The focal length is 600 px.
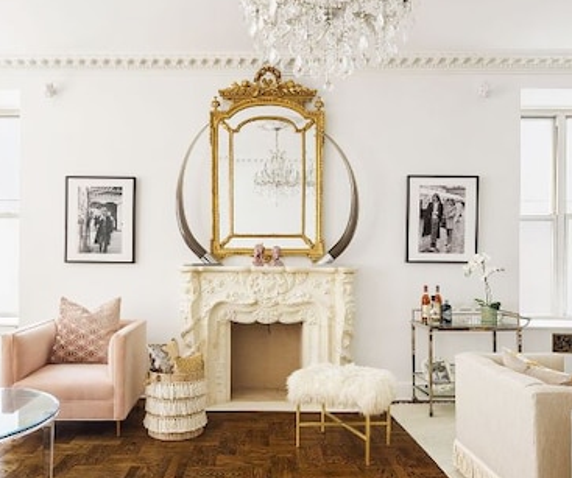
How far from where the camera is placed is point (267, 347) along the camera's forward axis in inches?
225

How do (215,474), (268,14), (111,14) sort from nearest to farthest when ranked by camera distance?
1. (268,14)
2. (215,474)
3. (111,14)

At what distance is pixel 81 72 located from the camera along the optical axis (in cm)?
541

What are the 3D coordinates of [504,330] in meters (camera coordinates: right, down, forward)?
(1.89, 0.79, 5.32)

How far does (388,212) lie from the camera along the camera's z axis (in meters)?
5.52

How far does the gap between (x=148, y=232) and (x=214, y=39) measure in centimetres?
180

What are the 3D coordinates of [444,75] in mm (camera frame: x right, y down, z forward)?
(1446, -1499, 5523)

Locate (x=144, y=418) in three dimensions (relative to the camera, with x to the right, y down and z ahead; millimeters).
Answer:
(-1142, 1434, 4818)

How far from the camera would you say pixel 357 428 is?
469 cm

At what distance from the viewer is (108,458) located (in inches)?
156

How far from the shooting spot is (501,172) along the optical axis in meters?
5.57

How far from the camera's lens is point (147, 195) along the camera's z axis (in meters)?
5.43

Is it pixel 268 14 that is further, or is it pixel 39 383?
pixel 39 383

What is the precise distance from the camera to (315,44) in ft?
9.14

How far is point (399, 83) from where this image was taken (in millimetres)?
5501

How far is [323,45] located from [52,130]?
3.49m

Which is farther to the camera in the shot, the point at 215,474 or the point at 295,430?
the point at 295,430

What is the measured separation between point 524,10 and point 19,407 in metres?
4.32

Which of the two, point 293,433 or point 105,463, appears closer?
point 105,463

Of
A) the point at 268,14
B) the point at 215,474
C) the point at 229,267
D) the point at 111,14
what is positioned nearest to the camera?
the point at 268,14

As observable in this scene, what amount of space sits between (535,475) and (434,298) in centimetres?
253

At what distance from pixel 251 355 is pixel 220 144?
2.01m

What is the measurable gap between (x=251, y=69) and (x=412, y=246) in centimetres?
217
